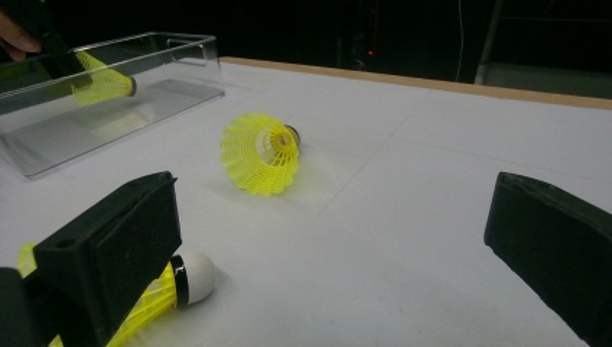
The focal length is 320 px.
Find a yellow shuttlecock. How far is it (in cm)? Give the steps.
Pixel: (260, 142)
Endpoints: (257, 192), (262, 114)
Apparent size = sqrt((262 - 257)^2 + (192 - 114)^2) = 78 px
True size ≈ 6.0 cm
Depth = focal length * true size / apparent size = 320 * 6.0 / 78 = 24.6 cm
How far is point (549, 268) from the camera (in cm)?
7.0
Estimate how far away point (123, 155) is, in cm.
31.5
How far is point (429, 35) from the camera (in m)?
1.497
